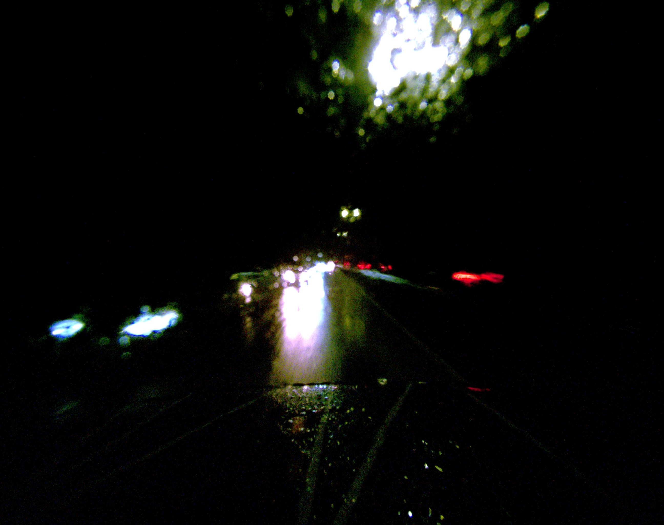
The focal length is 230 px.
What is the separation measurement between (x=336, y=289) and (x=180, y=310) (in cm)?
1012

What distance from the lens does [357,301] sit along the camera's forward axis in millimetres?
9881

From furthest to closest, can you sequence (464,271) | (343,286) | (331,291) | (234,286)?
(343,286) > (331,291) > (464,271) > (234,286)

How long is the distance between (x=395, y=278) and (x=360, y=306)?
5.35 metres

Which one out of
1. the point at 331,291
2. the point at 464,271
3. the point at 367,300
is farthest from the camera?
the point at 331,291

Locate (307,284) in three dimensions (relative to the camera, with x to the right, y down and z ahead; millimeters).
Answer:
(-2044, 1504, 18142)

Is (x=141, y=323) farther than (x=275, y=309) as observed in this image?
No

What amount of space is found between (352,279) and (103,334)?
18.3 m

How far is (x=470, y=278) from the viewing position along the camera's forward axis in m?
9.97

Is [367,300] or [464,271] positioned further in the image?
[464,271]

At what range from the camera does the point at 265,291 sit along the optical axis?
1464cm

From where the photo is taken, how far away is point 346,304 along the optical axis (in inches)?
367

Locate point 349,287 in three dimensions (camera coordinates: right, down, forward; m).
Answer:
(1.07, 1.47, 15.30)

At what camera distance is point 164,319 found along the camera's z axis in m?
4.06

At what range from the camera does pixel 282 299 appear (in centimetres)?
1133

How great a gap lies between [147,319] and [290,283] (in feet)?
45.3

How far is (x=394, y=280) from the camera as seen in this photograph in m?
11.8

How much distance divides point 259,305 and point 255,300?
1565 millimetres

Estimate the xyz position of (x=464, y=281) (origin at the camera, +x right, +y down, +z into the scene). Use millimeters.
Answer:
(5934, 720, 10552)

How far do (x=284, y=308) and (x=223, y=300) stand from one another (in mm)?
3223

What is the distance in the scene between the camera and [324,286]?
16162mm

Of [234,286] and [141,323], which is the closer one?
[141,323]

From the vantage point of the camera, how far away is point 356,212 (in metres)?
40.0
